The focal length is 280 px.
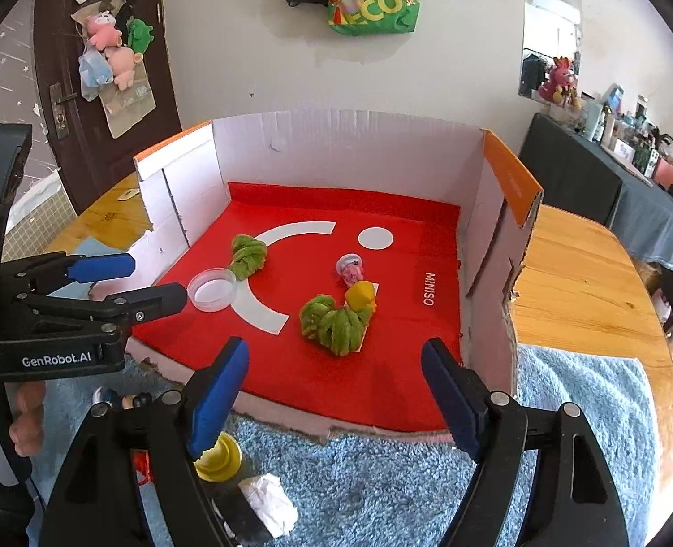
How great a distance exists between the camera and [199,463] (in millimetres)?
109

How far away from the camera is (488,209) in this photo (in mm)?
182

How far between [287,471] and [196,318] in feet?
0.42

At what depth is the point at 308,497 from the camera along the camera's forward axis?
0.11 m

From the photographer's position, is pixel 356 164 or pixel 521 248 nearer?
pixel 521 248

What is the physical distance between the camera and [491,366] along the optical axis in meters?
0.12

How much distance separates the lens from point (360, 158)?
0.24 m

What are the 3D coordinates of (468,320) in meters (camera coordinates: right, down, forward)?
(0.097, 0.035, 0.185)

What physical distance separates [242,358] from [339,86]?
1.25m

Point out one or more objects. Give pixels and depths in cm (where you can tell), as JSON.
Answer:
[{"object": "matt red liner", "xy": [381, 368], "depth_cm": 15.9}, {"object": "corrugated cardboard box", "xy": [345, 153], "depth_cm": 24.6}, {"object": "clear plastic dish", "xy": [213, 290]}, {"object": "small yellow toy", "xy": [360, 297], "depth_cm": 18.2}, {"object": "glossy wooden table", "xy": [578, 292]}]

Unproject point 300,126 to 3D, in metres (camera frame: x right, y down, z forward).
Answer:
(-0.034, -0.141, 0.239)

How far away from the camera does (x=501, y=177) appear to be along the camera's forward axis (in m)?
0.15

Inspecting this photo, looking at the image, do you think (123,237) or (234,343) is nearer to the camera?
(234,343)

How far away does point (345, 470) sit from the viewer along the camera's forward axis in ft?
0.40

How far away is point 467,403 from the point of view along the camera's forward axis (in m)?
0.07

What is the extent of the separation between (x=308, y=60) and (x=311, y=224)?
111.5cm

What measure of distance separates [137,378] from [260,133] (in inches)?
9.92

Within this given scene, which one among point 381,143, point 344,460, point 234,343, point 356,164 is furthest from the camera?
point 356,164
